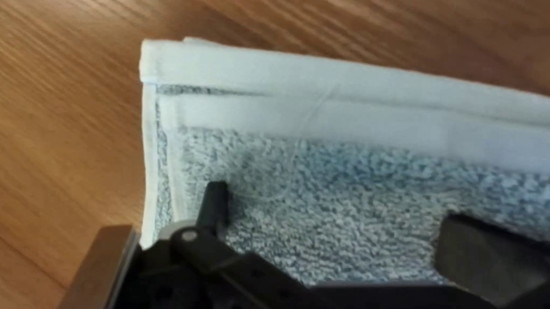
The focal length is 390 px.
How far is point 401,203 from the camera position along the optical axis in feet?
0.477

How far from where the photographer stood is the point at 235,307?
91mm

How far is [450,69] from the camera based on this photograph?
0.440 ft

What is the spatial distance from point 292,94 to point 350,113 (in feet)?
0.071

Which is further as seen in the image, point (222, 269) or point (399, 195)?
point (399, 195)

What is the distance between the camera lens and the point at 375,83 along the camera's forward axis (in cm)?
13.5

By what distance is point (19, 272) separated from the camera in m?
0.256

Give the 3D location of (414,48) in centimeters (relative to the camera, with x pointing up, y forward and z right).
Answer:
(3.7, 13.6, 4.8)

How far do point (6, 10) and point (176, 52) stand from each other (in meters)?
0.119

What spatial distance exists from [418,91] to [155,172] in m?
0.109

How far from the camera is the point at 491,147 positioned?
0.131 metres

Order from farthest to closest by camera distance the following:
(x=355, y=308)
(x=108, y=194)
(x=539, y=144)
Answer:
1. (x=108, y=194)
2. (x=539, y=144)
3. (x=355, y=308)

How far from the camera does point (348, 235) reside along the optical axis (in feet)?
0.503

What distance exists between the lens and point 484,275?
124mm

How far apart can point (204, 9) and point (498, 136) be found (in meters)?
0.119

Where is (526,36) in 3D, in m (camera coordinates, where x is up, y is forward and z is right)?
(0.037, 0.124, 0.079)

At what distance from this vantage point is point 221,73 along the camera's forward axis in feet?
0.482

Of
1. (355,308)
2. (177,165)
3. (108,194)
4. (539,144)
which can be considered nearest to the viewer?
(355,308)

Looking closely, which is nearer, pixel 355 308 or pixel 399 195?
pixel 355 308

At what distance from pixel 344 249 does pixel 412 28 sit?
86 millimetres

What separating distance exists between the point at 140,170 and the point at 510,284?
6.27 inches

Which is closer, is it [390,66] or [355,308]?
[355,308]

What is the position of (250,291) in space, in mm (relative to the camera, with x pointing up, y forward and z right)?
(-30, 86, -5)
